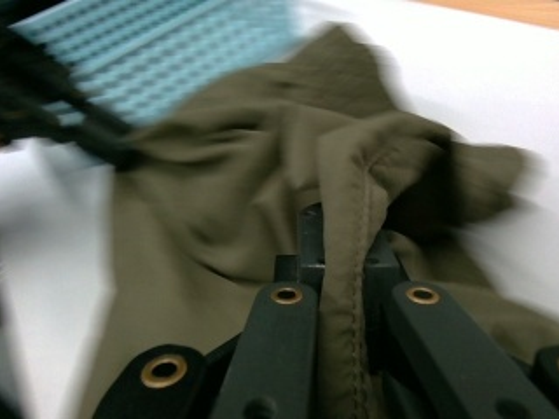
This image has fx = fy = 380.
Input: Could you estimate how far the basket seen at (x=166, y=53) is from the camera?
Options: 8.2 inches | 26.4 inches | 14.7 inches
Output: 14.7 inches
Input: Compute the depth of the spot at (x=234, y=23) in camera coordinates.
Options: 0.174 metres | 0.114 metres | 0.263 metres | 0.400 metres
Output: 0.400 metres
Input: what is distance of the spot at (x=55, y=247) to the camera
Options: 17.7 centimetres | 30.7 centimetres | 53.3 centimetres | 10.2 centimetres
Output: 30.7 centimetres
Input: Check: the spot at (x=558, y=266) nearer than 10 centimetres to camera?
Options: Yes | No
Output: No
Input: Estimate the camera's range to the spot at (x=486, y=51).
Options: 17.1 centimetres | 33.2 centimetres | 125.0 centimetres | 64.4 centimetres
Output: 33.2 centimetres
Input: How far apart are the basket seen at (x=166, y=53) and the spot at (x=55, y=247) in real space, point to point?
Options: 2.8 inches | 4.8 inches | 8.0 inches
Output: 8.0 inches
